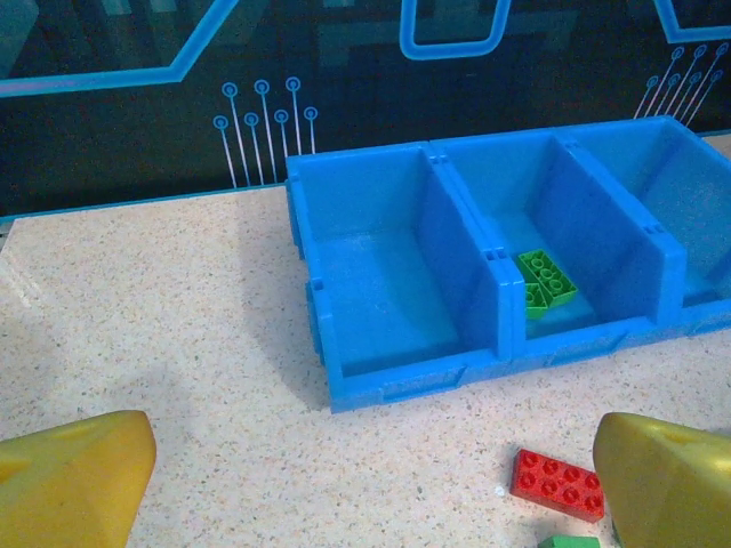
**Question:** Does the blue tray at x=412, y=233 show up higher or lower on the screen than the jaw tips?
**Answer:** higher

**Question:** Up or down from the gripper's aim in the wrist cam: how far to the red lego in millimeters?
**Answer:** 224 down

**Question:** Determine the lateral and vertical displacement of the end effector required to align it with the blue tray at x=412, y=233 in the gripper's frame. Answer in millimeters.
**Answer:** 47 right, then 125 down

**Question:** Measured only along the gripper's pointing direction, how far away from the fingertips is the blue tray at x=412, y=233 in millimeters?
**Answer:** 426

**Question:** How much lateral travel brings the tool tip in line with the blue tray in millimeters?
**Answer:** 47 right

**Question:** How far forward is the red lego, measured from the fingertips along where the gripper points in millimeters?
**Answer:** 161

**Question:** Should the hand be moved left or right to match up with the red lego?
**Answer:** right

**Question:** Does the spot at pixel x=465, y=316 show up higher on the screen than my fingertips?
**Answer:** yes

